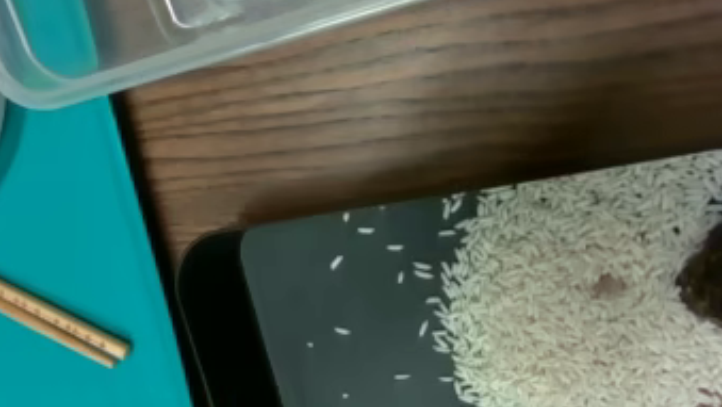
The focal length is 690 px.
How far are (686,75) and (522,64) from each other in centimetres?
5.0

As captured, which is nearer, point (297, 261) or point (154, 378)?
point (297, 261)

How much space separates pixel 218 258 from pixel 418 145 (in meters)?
0.091

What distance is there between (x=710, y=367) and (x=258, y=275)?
168mm

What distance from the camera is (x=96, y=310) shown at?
316mm

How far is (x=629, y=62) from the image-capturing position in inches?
9.63

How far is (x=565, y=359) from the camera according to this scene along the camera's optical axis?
27.2cm

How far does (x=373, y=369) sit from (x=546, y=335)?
0.069m

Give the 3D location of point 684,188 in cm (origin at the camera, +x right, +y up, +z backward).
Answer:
(10.4, 0.5, -24.8)

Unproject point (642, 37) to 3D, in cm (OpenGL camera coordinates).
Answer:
(8.8, 5.3, -24.2)

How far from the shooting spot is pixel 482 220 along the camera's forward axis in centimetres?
26.5

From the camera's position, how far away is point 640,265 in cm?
25.6

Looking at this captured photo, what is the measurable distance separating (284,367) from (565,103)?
0.155 m

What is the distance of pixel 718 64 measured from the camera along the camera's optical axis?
0.240m

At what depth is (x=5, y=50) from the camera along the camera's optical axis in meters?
0.174

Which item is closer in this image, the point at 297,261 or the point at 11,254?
the point at 297,261

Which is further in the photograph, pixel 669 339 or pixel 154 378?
pixel 154 378

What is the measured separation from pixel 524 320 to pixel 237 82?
0.143 m

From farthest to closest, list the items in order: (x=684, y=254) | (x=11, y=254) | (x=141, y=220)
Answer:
(x=11, y=254) > (x=141, y=220) > (x=684, y=254)

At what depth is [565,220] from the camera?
0.258 m

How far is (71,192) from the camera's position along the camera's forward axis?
30.0 centimetres

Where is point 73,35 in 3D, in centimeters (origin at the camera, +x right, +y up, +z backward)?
(-11.5, 6.8, -26.4)

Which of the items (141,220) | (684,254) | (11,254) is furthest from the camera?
(11,254)
